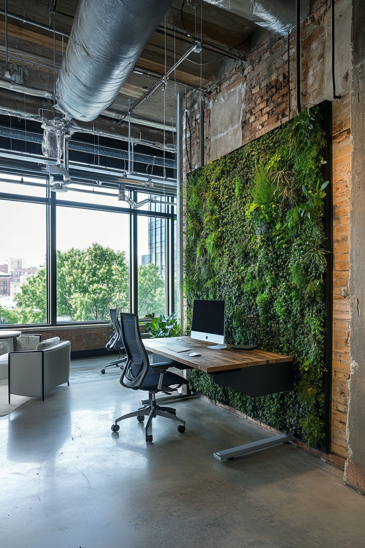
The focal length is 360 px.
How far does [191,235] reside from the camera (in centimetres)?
483

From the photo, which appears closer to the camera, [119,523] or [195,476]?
[119,523]

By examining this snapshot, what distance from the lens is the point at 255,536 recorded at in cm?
208

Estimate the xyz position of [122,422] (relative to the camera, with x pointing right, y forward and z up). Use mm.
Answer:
(-659, 3891, -1618)

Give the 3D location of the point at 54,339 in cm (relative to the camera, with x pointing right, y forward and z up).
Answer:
(-187, 524, -96)

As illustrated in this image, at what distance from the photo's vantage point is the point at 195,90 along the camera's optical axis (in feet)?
16.3

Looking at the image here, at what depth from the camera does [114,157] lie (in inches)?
268

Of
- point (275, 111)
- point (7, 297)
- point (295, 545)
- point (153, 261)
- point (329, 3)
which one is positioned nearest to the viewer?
point (295, 545)

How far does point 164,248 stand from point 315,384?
6392mm

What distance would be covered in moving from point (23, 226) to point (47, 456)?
5200 millimetres

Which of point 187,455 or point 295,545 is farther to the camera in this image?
point 187,455

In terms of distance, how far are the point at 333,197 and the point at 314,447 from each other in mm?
2115

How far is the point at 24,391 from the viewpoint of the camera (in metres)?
4.63

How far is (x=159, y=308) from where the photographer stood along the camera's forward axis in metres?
8.88

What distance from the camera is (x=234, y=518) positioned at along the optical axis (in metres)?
2.24

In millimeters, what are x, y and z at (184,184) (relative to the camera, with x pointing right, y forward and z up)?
(27, 5195, 1295)

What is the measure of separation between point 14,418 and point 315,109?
4.32 m

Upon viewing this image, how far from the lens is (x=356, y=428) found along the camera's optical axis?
2.57 meters

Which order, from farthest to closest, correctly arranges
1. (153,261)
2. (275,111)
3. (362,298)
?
(153,261) > (275,111) > (362,298)

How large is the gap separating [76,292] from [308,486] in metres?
6.14

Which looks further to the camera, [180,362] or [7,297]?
[7,297]

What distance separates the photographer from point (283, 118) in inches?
138

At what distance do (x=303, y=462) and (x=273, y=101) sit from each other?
3401mm
